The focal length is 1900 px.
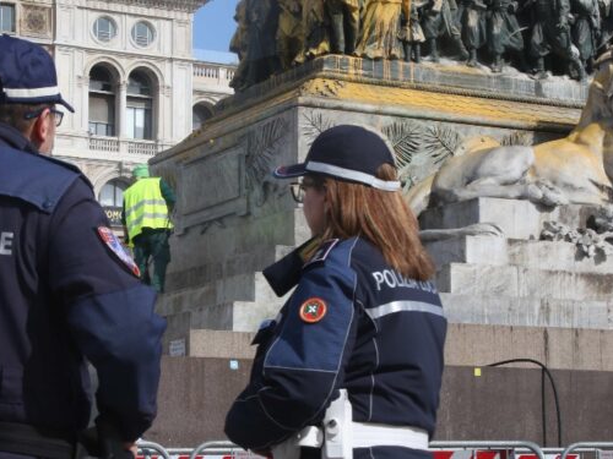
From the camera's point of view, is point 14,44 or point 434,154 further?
point 434,154

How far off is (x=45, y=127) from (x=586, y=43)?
455 inches

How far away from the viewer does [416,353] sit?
5158mm

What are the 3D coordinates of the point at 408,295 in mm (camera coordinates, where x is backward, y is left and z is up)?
(-5209, -280, -181)

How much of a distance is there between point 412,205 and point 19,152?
9001 mm

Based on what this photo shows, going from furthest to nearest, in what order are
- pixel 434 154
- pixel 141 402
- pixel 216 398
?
pixel 434 154
pixel 216 398
pixel 141 402

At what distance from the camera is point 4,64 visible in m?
4.69

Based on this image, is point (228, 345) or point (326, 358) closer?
point (326, 358)

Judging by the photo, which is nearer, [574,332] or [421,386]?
[421,386]

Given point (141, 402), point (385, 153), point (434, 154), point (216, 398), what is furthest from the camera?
point (434, 154)

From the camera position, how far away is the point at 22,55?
4.72 m

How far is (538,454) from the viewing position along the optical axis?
387 inches

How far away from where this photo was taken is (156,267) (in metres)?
16.1

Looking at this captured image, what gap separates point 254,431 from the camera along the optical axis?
5.08 metres

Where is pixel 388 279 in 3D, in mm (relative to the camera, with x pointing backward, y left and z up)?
(-5180, -222, -137)

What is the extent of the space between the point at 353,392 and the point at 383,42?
989 cm

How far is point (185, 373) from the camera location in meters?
10.2

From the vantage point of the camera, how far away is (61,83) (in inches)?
2541

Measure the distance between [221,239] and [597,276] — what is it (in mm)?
3575

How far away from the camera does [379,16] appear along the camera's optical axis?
14.8 metres

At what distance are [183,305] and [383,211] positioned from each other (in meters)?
8.74

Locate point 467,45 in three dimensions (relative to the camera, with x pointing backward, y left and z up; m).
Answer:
(-15.32, -1.30, 1.48)

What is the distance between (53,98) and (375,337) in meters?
1.10
